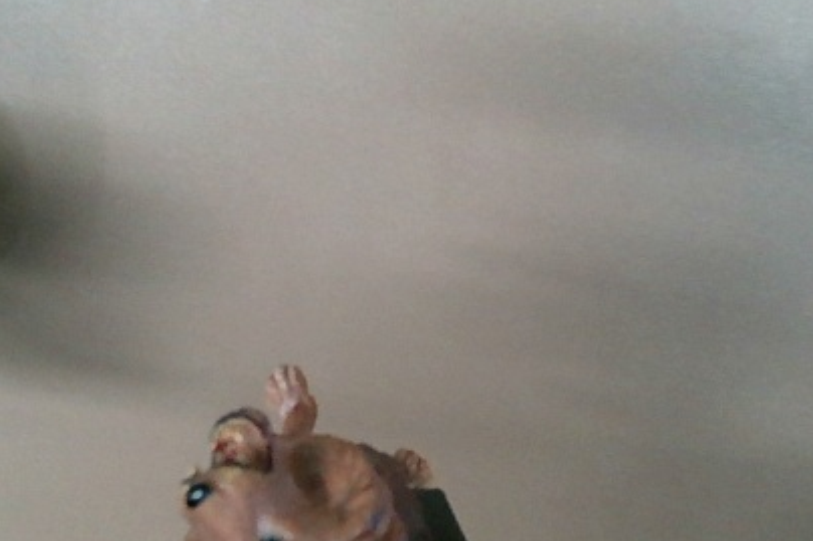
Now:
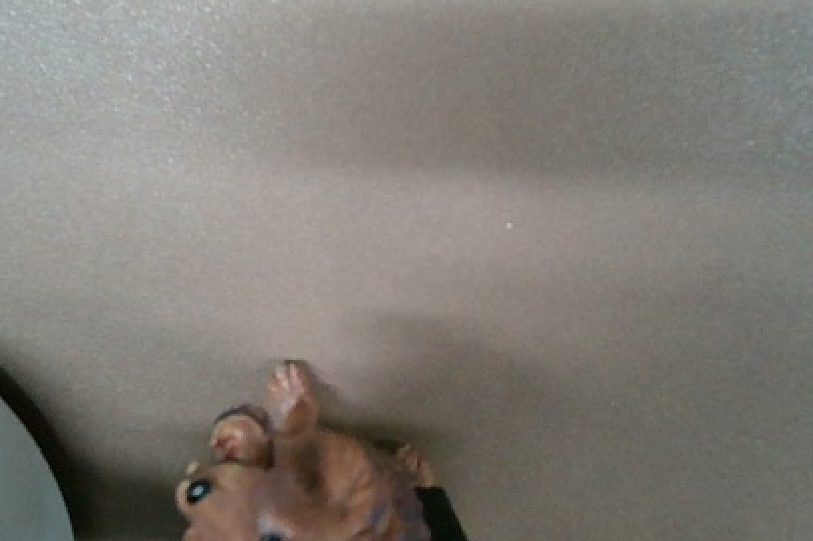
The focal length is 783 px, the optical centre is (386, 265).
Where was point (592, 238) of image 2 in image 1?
[249, 5]
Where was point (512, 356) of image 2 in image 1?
[208, 68]
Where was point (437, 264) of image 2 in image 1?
[169, 12]
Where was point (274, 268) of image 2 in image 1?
[84, 7]
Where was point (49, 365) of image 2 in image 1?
out of view
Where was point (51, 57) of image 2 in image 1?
out of view
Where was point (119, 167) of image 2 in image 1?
out of view
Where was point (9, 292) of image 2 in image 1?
out of view
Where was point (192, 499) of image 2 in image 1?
on the gripper
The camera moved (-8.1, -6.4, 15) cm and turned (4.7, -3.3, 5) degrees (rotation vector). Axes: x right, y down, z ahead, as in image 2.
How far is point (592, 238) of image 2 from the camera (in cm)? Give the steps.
In image 1: (249, 5)
Lens distortion: small
With the camera's turn undone = (249, 5) rotated by (-4.7, 3.3, -5) degrees = (279, 87)
Disparity in x = 279 − 592 = -313 px
Pixels from centre = 279 − 386 = -107 px
Depth = (focal length × move right − pixels from centre × move ahead) / disparity = (783 × (-8.1) − (-107) × 15) / (-313) = (-6342.3 − (-1605)) / (-313) = -4737.3 / (-313) = 15.1 cm
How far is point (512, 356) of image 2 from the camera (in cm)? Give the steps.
In image 1: (208, 68)
Lens distortion: small
With the camera's turn undone = (208, 68) rotated by (-4.7, 3.3, -5) degrees = (244, 151)
Disparity in x = 244 − 512 = -268 px
Pixels from centre = 244 − 386 = -142 px
Depth = (focal length × move right − pixels from centre × move ahead) / disparity = (783 × (-8.1) − (-142) × 15) / (-268) = (-6342.3 − (-2130)) / (-268) = -4212.3 / (-268) = 15.7 cm
